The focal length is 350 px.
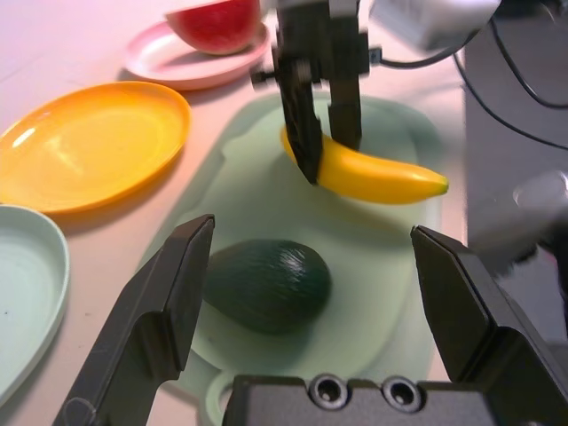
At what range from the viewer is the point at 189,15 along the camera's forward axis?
1.349 feet

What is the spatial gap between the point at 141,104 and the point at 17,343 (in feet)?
0.89

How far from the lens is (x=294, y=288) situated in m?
0.18

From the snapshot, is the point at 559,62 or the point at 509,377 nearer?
the point at 509,377

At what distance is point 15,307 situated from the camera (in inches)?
10.20

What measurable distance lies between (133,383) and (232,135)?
317mm

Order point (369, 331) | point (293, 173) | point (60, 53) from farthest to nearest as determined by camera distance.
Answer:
point (60, 53) → point (293, 173) → point (369, 331)

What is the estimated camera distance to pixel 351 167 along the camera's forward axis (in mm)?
264

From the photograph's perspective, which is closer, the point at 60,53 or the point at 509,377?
the point at 509,377

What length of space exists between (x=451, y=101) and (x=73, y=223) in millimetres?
389

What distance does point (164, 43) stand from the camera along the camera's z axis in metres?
0.49

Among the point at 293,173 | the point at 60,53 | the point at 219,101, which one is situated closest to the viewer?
the point at 293,173

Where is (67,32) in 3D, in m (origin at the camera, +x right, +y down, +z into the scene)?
(-0.340, -0.288, 0.548)

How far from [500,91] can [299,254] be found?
5.614 feet

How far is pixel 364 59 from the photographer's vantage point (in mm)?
246

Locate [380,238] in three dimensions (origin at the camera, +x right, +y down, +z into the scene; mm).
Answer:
(74, 18, 268)

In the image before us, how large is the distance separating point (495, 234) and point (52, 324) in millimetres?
519

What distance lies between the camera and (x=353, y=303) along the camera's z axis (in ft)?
0.78

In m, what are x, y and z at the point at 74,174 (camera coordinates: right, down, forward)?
(-0.204, -0.040, 0.340)

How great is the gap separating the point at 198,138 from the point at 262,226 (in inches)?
5.59

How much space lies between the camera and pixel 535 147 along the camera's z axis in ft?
4.21

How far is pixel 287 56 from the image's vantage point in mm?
232

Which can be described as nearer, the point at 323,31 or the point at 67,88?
the point at 323,31
